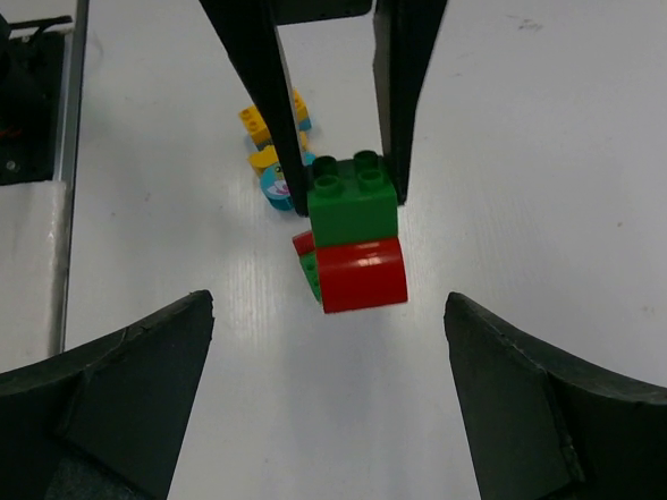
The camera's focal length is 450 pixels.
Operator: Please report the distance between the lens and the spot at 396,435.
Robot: 386 mm
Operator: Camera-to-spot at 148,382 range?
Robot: 103 mm
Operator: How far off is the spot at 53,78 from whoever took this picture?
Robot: 525 mm
